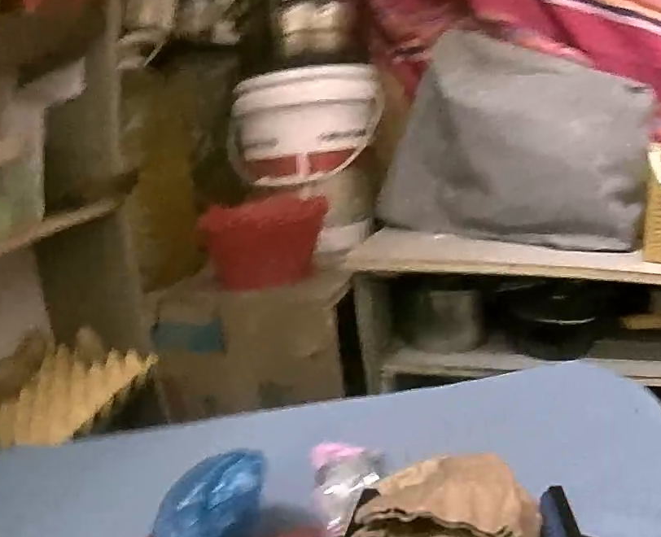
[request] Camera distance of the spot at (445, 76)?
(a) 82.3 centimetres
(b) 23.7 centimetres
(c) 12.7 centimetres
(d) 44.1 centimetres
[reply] a
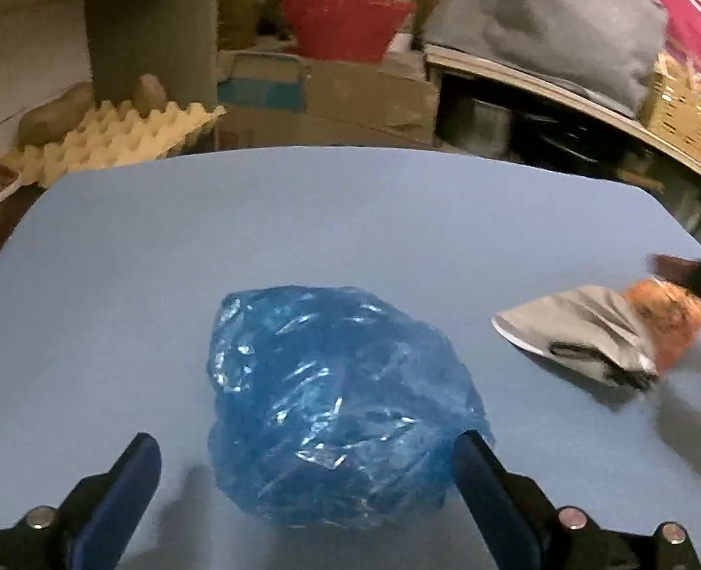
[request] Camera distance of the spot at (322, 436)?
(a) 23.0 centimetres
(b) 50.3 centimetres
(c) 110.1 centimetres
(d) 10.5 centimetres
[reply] d
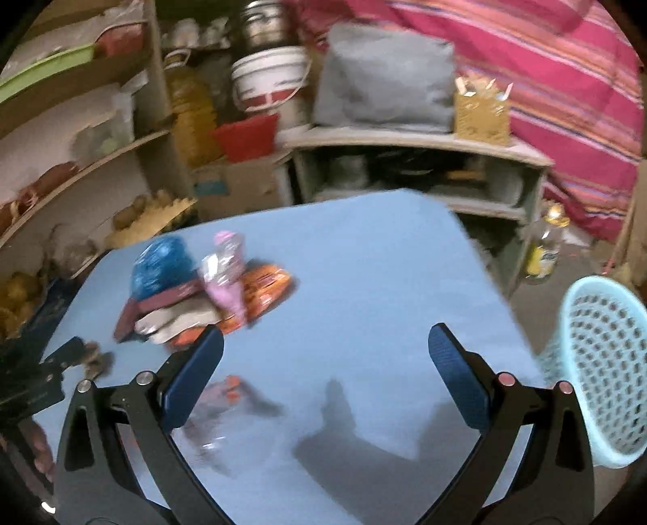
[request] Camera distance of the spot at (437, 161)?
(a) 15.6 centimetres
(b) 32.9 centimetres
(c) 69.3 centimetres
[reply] c
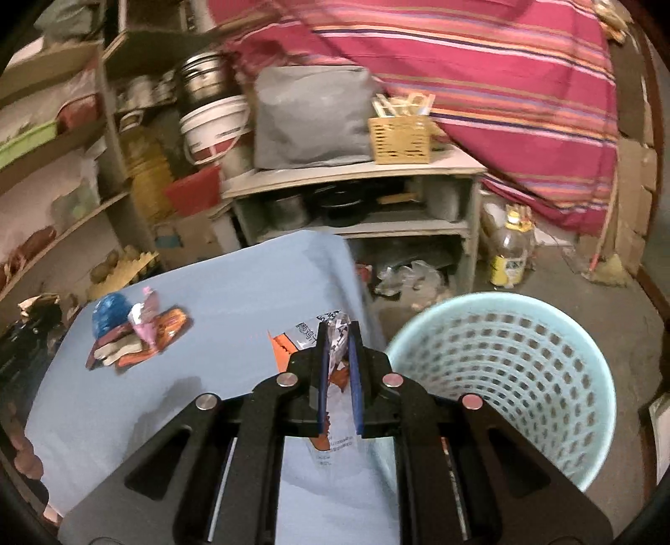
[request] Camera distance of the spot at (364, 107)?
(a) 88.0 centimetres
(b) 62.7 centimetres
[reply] b
